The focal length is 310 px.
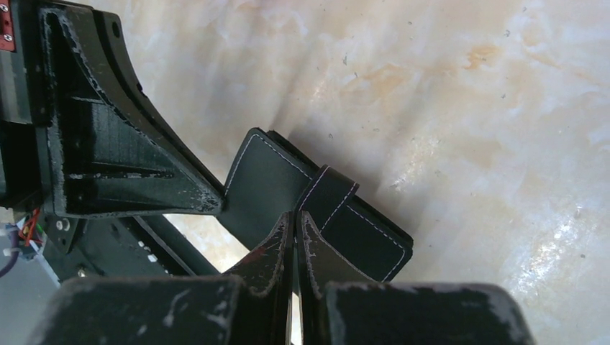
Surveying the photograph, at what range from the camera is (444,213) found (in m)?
0.17

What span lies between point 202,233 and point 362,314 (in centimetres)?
23.4

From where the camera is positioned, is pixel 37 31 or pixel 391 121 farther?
pixel 391 121

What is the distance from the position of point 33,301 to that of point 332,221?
0.42m

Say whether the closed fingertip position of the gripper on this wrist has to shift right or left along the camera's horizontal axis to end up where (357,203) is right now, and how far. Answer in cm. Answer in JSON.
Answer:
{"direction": "right", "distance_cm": 3.0}

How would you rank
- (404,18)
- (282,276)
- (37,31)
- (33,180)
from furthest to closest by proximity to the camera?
(404,18) → (33,180) → (37,31) → (282,276)

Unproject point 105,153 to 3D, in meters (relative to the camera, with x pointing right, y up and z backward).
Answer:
(-0.102, 0.011, -0.157)

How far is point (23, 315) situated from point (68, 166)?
1.220 ft

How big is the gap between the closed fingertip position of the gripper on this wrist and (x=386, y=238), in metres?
0.05

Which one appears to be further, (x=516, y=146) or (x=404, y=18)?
(x=404, y=18)

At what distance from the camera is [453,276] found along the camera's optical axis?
165mm

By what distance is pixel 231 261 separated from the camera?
0.23m

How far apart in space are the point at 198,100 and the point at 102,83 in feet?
0.34

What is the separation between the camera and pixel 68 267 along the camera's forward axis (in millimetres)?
322

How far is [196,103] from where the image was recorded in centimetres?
24.3

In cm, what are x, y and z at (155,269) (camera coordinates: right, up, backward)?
(-13.1, -8.3, -27.0)

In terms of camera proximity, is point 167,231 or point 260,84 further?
point 167,231

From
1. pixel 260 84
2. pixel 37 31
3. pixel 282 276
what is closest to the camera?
pixel 282 276

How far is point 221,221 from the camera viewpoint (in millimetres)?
192

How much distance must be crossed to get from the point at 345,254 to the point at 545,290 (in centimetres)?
9.6

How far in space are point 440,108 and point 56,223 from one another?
0.38 meters

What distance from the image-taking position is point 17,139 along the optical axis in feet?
0.44

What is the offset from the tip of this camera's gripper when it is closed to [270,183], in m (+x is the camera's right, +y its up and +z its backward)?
(-0.015, 0.016, -0.022)

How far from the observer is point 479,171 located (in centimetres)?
15.8

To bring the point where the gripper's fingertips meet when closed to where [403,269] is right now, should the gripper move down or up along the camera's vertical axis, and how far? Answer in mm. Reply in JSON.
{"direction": "down", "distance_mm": 34}

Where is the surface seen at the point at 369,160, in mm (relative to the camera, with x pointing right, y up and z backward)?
(38, 8, -183)

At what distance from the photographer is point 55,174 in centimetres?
14.5
